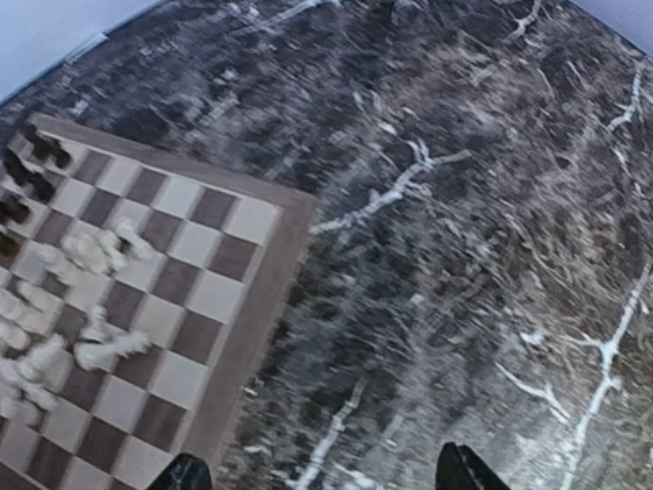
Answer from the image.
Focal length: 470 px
the surface at (603,71) / the surface at (136,379) distance	22 inches
the surface at (418,91) / the surface at (361,199) distance	5 inches
the surface at (219,398) / the surface at (240,262) distance	4 inches
deeper of the surface at (361,199) and the surface at (270,395)	the surface at (361,199)
the surface at (418,91) camera depth	17 inches
nearer the camera, the surface at (603,71) or the surface at (240,262)	the surface at (240,262)
viewer distance to the surface at (136,379)	11 inches
range to the surface at (219,398)	11 inches
